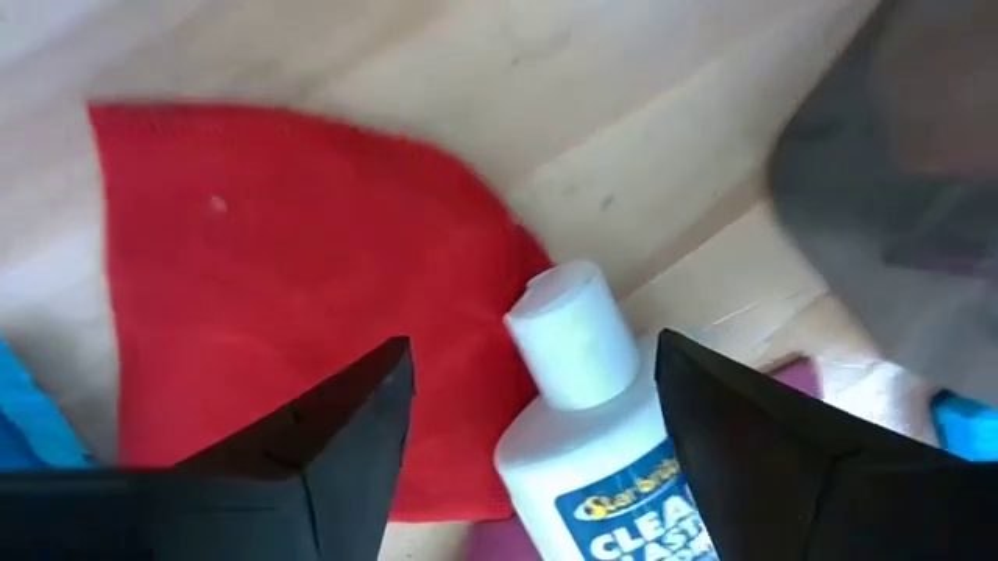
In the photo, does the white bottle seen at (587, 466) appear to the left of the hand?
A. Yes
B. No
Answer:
B
